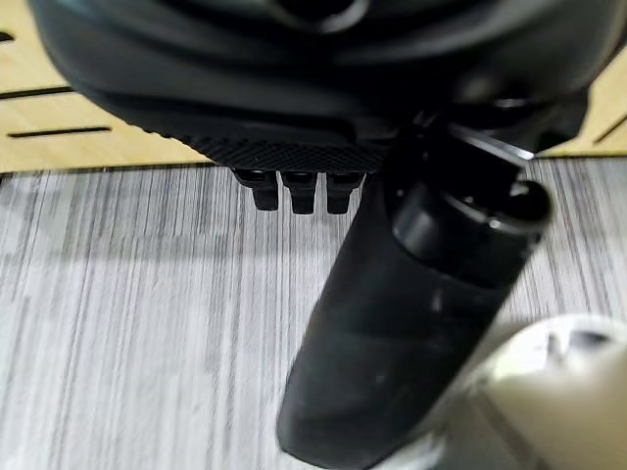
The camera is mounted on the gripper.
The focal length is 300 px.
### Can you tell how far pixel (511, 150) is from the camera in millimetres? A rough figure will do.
58 millimetres

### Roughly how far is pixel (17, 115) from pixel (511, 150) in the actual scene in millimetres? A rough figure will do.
686 millimetres

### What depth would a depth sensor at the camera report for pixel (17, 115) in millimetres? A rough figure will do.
459 millimetres

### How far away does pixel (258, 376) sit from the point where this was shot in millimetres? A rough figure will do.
550 millimetres

